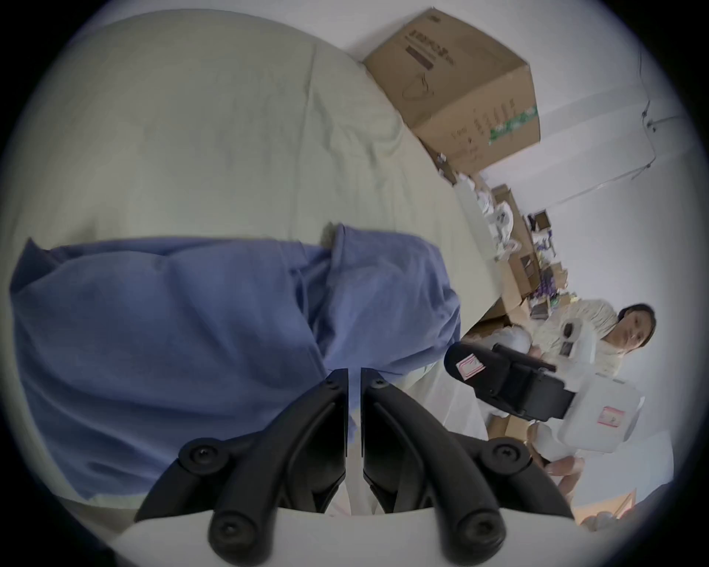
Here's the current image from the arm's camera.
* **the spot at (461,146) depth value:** 64.9cm
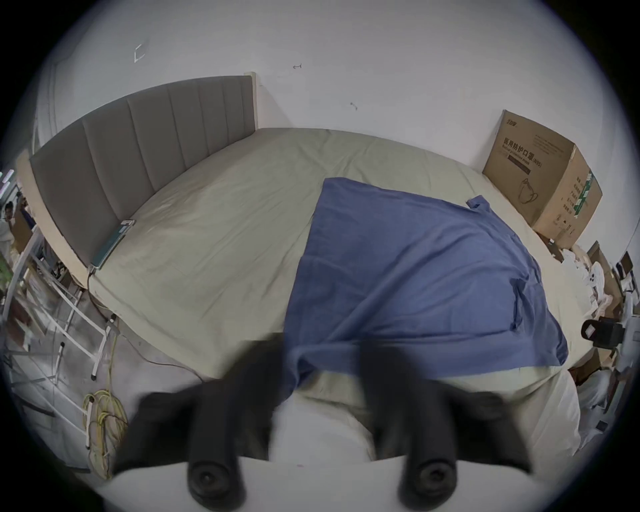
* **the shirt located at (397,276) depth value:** 26.9cm
